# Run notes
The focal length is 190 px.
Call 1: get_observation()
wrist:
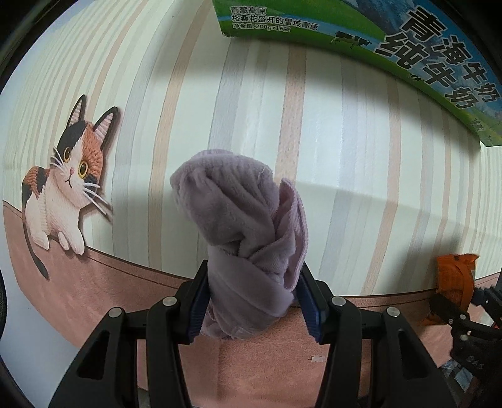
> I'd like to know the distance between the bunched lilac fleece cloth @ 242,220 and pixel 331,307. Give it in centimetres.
Around 5.1 cm.
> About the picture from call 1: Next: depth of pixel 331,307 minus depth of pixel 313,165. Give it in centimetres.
Around -5.3 cm.
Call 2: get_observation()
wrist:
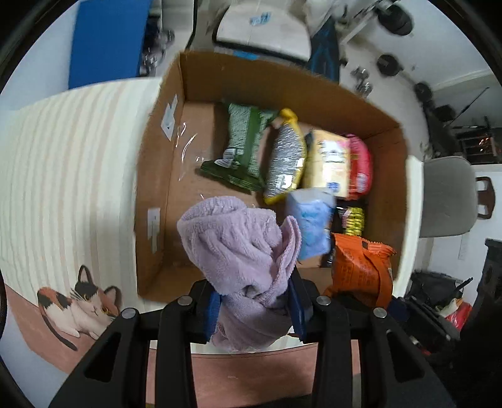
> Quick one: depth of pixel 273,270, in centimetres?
Around 9.6 cm.
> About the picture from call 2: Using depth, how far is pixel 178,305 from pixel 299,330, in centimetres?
Around 5.6 cm.
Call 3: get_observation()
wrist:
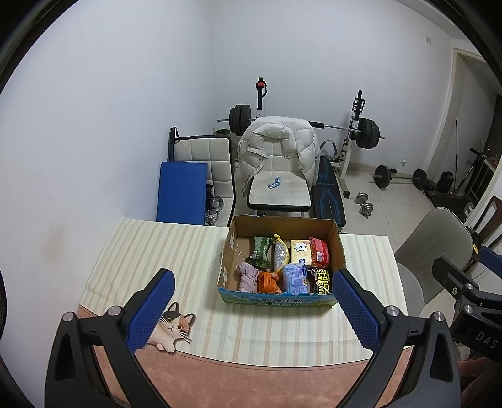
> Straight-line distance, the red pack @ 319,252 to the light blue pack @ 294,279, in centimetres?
Around 13.4 cm.
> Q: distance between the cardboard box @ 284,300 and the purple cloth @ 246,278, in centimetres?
Around 13.2 cm.
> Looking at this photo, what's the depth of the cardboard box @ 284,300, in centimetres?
Around 47.4 cm.
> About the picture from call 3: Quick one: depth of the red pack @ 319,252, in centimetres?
Around 59.1 cm.
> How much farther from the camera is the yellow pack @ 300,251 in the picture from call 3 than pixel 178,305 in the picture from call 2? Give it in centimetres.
52.7 cm.
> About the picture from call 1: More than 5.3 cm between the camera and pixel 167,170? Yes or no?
Yes.
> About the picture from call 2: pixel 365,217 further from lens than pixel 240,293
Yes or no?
Yes.
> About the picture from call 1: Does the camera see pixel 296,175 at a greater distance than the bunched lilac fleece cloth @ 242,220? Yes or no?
Yes.
